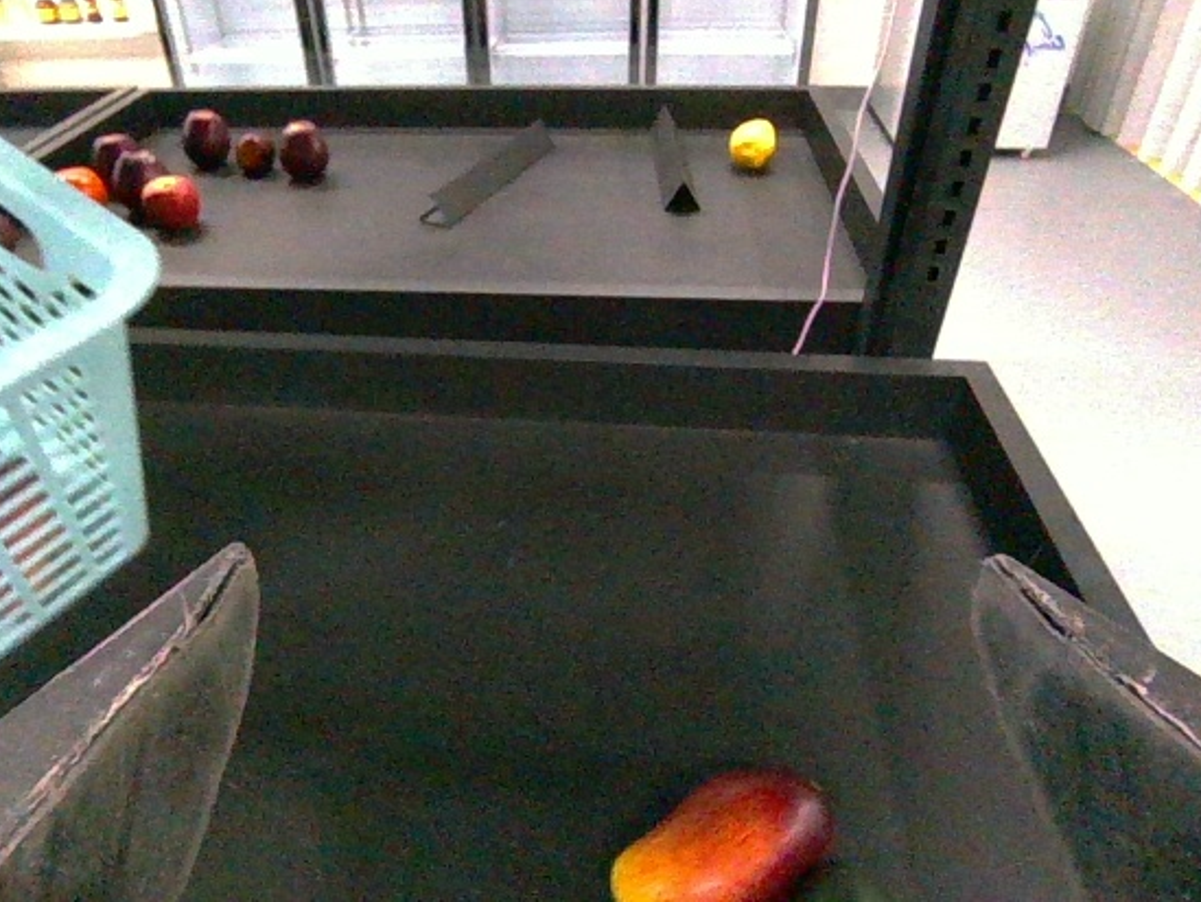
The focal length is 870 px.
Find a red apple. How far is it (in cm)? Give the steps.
Position in the image: (171, 202)
Edges: (143, 203), (200, 203)
Span in the image = 200 - 143 = 57 px
Physical span ~ 7.1 cm
Distance from the camera = focal length * physical span / span in the image = 870 * 7.1 / 57 = 108.4 cm
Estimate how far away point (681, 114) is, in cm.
151.7
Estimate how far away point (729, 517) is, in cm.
70.7
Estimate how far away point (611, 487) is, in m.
0.74
